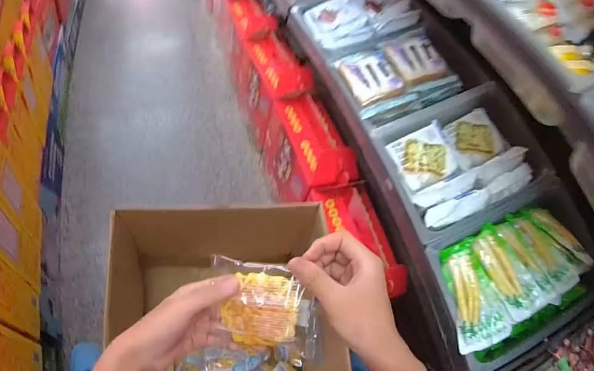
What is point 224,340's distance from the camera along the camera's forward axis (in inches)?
14.62

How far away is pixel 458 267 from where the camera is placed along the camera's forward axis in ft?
1.827

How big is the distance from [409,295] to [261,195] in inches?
22.61

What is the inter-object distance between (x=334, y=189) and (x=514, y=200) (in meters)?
0.399

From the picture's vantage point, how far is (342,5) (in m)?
0.881

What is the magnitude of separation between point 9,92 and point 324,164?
29.20 inches

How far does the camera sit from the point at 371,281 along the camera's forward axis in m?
0.334

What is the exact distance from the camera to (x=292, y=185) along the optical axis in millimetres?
978

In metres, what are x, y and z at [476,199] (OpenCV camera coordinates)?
(0.316, 0.027, 0.592)

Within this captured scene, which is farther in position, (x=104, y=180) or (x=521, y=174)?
(x=104, y=180)

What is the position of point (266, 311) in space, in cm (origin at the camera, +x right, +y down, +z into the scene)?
(-2.7, 12.5, 35.6)

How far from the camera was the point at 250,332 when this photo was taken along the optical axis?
0.354m

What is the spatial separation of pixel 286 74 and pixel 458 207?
0.611 meters

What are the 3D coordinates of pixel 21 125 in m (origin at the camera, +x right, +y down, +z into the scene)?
(-0.633, -0.138, 0.680)

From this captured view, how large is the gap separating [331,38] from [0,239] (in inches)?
32.51

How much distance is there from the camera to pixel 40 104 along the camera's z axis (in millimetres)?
828

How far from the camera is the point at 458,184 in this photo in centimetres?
61.9

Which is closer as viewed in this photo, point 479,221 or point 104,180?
point 479,221

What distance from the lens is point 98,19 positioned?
1619 millimetres

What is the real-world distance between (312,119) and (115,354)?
75.4 cm
